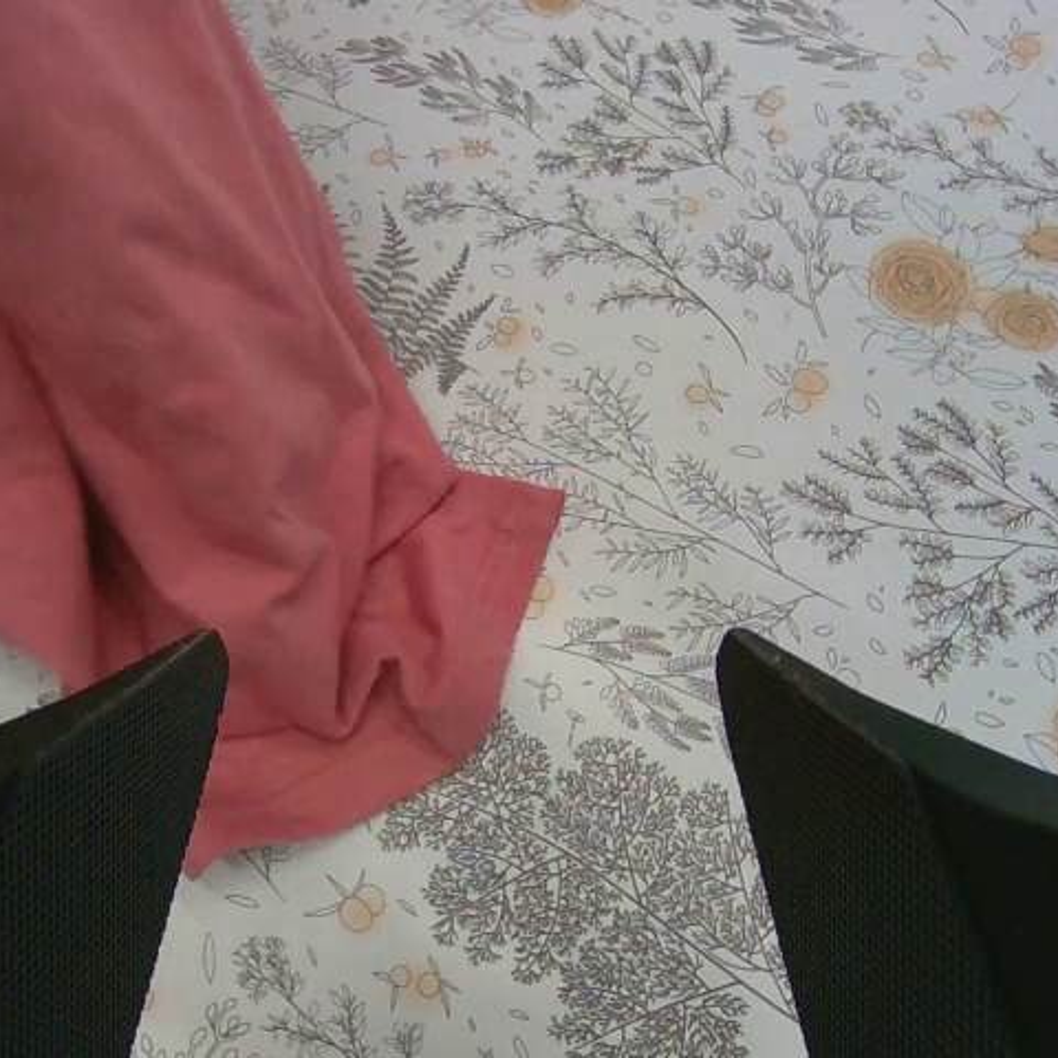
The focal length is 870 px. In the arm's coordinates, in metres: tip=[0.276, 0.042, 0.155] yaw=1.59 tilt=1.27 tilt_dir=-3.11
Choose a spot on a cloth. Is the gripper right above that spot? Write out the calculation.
Cloth: at (91, 397)
Where the gripper would land: (500, 768)
Offset right in the picture ≈ -0.109 m
Offset up in the picture ≈ 0.089 m
Picture right, in the arm's axes = (cos(yaw), sin(yaw)) = (cos(1.59), sin(1.59)) = (-0.019, 1.000)
Picture up, in the arm's axes = (-sin(yaw), cos(yaw)) = (-1.000, -0.019)
Move = offset right × picture right + offset up × picture up = -0.109 × (-0.019, 1.000) + 0.089 × (-1.000, -0.019) = (-0.087, -0.111) m
Goal = tip + move = (0.276, 0.042) + (-0.087, -0.111) = (0.189, -0.069) m
Distance to move = √((-0.087)² + (-0.111)²) = 0.141 m
Lined up (within 0.02 m)? 0.141 ≥ 0.02, so no
